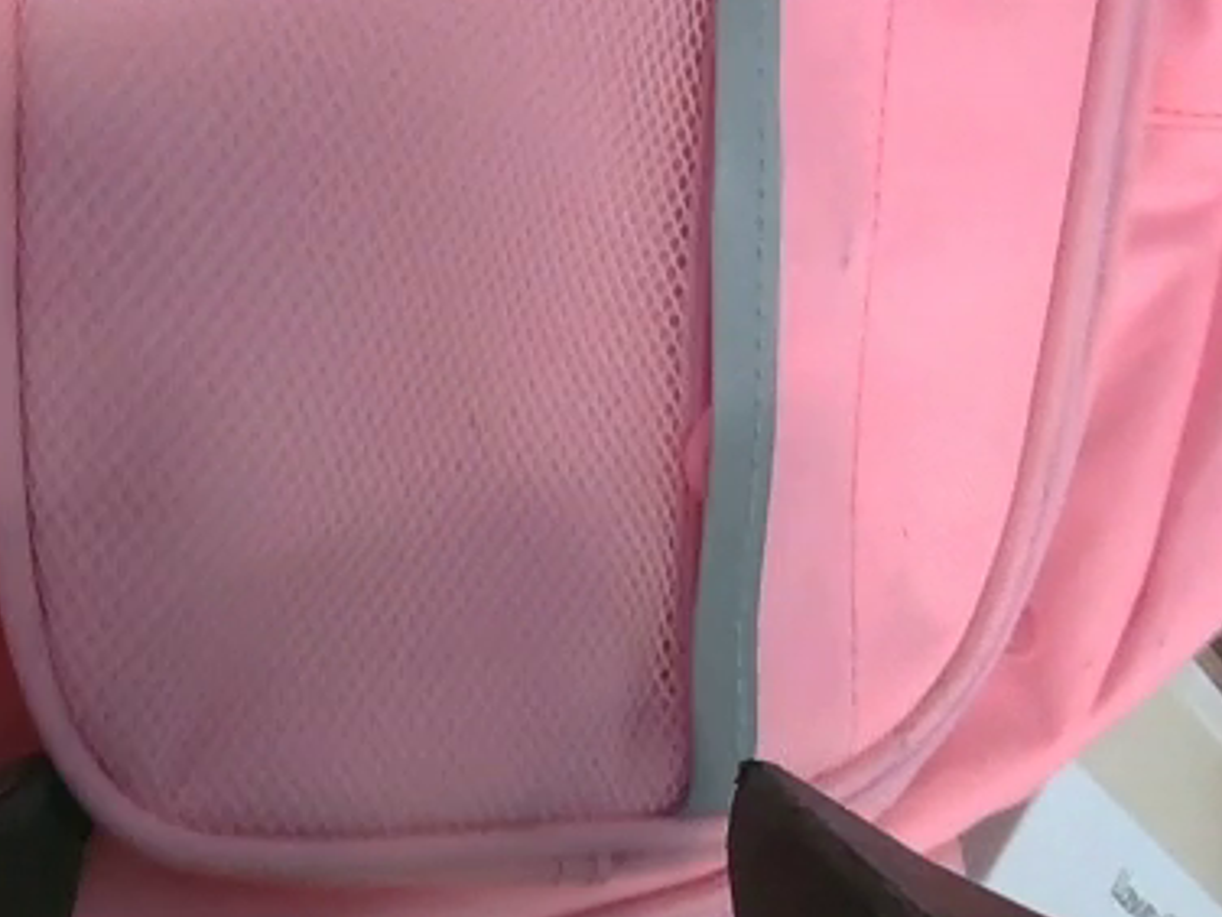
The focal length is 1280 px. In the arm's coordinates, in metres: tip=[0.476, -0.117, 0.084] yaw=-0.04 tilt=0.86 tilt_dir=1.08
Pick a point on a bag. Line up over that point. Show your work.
Bag: at (502, 343)
Going straight down, the gripper lands at: (399, 787)
Error right in the picture ≈ 0.011 m
Error up in the picture ≈ 0.051 m
Picture right, in the arm's axes = (cos(yaw), sin(yaw)) = (cos(-0.04), sin(-0.04)) = (0.999, -0.040)
Picture up, in the arm's axes = (-sin(yaw), cos(yaw)) = (0.040, 0.999)
Move = error right · picture right + error up · picture up = 0.011 · (0.999, -0.040) + 0.051 · (0.040, 0.999) = (0.013, 0.051) m
New position = tip + move = (0.476, -0.117) + (0.013, 0.051) = (0.489, -0.066) m
Length of the move = √(0.013² + 0.051²) = 0.053 m
Lined up to begin with (within 0.02 m)? 0.053 ≥ 0.02, so no
